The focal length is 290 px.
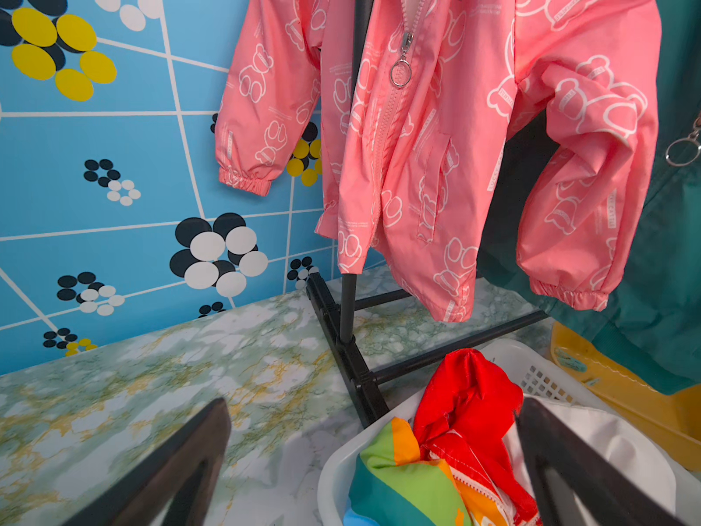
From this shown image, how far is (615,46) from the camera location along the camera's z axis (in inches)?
7.91

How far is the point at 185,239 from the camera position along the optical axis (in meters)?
0.52

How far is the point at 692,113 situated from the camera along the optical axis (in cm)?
23.2

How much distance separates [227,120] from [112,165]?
0.571ft

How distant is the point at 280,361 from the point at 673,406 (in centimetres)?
67.8

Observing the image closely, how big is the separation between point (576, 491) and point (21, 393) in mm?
643

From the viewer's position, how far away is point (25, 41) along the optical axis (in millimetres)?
330

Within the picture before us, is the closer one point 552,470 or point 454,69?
point 552,470

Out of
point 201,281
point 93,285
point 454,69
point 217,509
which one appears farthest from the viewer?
point 201,281

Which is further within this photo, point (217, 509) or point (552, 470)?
point (217, 509)

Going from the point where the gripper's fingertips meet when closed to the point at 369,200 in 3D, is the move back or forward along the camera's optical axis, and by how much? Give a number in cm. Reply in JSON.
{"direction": "forward", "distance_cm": 23.5}

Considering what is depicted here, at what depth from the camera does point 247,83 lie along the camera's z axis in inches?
14.58

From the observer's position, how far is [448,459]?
1.066ft

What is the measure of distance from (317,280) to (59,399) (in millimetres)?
417

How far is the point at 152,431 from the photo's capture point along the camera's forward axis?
1.369ft

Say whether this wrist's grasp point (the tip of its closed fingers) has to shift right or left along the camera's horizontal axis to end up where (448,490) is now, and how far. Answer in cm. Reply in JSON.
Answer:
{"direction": "right", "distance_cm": 8.8}

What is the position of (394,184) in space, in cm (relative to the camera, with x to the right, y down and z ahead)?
(5.4, -8.8, 34.1)

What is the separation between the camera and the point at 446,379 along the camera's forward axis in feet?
1.19

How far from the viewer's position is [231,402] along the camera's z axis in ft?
1.49

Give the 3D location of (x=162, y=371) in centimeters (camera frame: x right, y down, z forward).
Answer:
(-29.1, 15.6, 48.6)

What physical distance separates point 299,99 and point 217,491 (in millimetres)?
486

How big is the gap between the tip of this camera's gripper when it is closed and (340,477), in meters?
0.26

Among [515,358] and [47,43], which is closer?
[47,43]

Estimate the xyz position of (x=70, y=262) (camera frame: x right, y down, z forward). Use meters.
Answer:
(-0.405, -0.002, 0.453)

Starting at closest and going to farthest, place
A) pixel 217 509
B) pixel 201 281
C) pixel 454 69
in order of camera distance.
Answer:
1. pixel 454 69
2. pixel 217 509
3. pixel 201 281

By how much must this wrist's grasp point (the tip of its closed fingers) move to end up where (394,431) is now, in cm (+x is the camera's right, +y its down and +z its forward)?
(4.3, 12.1, 22.1)

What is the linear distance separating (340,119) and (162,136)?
0.862 ft
